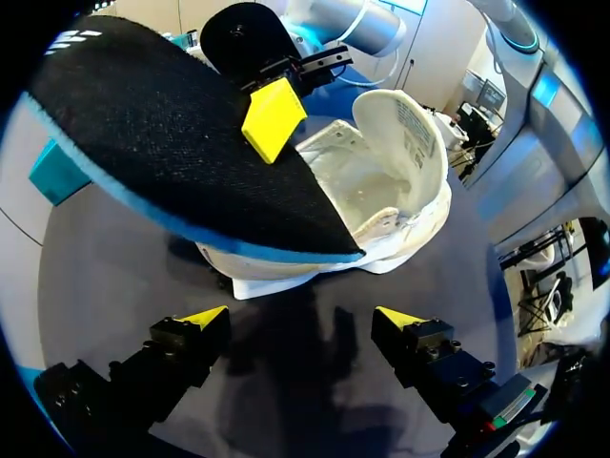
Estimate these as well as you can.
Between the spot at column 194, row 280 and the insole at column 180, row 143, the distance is 18.3 cm.
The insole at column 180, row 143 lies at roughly 4.3 cm from the camera.
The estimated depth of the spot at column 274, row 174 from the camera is 7.8 cm.
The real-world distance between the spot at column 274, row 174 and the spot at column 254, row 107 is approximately 3.3 cm.
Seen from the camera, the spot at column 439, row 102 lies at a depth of 172.3 cm.
